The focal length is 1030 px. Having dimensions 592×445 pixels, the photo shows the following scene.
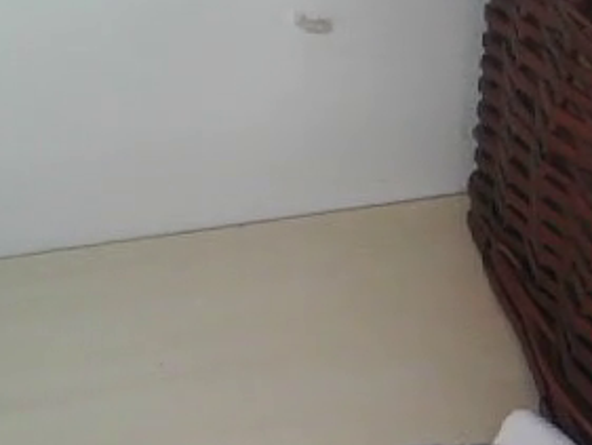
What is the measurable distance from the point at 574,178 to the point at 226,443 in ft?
0.66

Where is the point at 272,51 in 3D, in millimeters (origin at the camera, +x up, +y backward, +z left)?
(85, -525, 11)

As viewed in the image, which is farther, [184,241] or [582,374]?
[184,241]

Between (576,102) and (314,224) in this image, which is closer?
(576,102)

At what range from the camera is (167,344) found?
52.9 cm

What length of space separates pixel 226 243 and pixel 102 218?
0.07 m

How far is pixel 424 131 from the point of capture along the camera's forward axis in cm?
57.5

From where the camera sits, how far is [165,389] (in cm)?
50.8

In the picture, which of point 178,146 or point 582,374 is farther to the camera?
point 178,146

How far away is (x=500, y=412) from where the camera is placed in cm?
48.5

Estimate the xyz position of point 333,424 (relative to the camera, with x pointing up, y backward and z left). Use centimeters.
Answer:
(-9.5, -48.6, -1.8)

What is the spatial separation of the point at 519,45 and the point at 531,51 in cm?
1.3

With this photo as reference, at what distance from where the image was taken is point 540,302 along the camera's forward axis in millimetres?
469

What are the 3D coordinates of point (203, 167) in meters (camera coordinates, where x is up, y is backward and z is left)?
(0.029, -0.566, 0.049)

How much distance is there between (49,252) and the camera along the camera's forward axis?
585 mm

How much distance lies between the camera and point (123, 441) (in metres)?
0.49

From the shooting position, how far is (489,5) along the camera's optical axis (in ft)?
1.55

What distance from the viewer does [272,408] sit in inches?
19.50

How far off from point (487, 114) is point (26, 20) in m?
0.22

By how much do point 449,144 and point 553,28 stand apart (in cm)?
19.3

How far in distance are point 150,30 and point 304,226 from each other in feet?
0.47
